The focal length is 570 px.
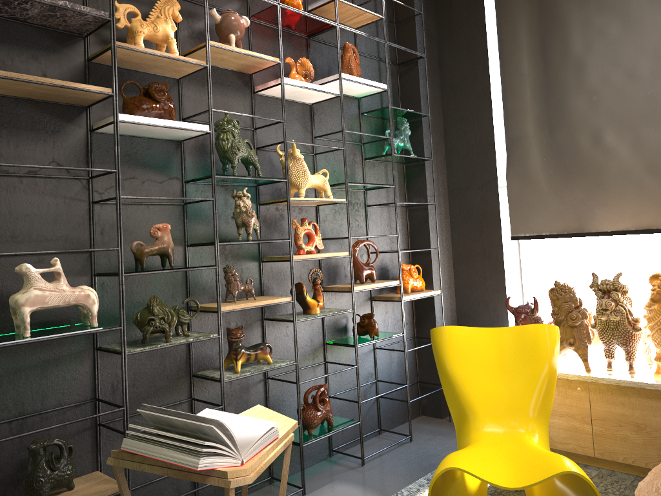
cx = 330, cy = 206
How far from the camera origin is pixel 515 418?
9.07ft

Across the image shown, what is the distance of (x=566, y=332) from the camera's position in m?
3.29

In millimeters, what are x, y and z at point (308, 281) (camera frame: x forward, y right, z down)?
(3629, -137, 474)

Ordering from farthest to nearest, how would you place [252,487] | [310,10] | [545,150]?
[545,150], [310,10], [252,487]

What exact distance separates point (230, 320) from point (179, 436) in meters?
1.13

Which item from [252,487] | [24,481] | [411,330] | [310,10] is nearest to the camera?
[24,481]

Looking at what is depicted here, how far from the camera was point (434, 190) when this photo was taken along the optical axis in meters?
4.29

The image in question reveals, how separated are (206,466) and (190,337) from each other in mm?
821

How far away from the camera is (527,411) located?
9.07 ft

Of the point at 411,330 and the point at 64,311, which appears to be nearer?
the point at 64,311

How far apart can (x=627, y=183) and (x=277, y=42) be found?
2.41 metres

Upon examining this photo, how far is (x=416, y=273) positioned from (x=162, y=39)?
2.36m

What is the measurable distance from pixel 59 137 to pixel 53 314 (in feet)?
2.58

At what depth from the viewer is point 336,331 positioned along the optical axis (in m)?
3.78

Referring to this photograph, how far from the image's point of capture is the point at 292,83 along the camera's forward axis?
10.8 feet

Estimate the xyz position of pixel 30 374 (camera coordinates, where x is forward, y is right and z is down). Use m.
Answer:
(2.40, -1.26, 0.71)

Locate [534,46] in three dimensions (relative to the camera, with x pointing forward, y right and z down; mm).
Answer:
(4125, 1476, -1154)

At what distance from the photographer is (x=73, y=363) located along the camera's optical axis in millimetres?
2534

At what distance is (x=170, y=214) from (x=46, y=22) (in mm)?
1044

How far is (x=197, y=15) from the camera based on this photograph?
3.18m

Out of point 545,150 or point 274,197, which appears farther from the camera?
point 545,150

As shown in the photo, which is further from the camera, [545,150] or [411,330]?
[411,330]

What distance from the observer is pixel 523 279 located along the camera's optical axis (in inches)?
175
